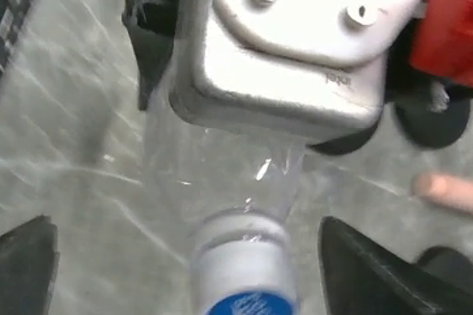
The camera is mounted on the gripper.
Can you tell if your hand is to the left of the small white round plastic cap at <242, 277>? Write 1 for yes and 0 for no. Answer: 1
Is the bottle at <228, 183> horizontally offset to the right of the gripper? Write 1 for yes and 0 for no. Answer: 1
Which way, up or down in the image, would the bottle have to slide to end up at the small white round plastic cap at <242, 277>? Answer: down
